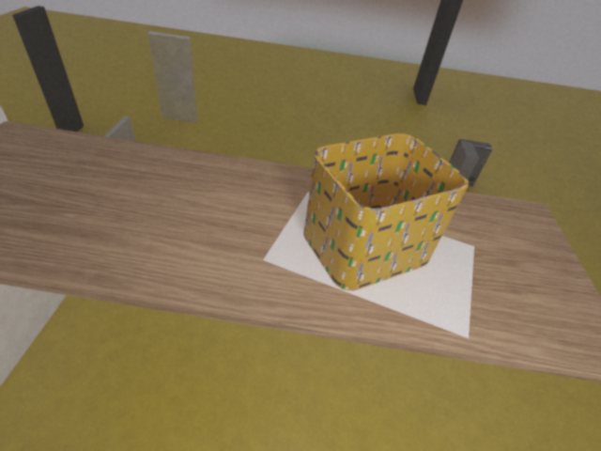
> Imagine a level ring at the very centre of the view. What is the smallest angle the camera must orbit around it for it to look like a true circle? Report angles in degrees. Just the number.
47
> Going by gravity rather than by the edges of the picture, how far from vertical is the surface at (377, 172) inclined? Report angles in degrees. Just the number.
0
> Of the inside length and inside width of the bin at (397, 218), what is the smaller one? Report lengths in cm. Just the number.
24
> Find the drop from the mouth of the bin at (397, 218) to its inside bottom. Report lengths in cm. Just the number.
26
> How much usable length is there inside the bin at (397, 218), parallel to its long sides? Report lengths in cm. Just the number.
30
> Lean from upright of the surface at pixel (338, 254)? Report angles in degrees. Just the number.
0
